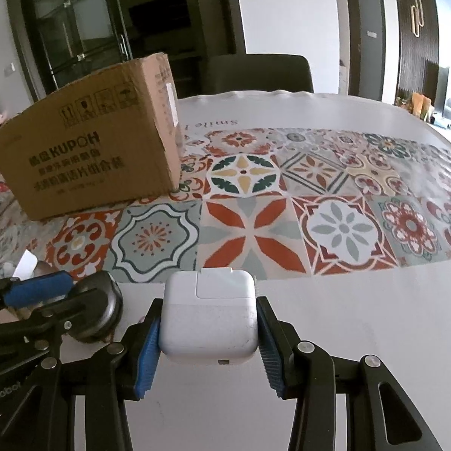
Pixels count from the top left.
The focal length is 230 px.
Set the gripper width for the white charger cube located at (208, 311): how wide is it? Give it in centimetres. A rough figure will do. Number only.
4

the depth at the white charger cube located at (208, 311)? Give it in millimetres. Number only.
98

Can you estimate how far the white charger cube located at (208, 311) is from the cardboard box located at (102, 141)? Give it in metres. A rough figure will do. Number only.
0.19

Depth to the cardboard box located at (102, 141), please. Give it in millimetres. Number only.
196

